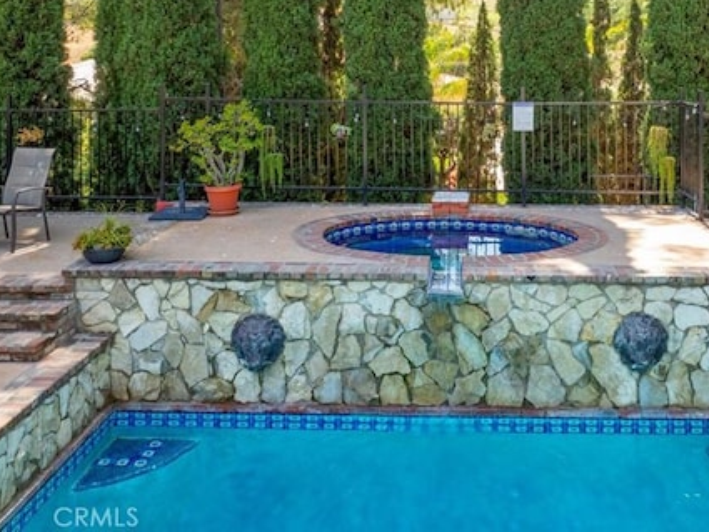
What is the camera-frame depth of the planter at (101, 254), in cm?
575.8
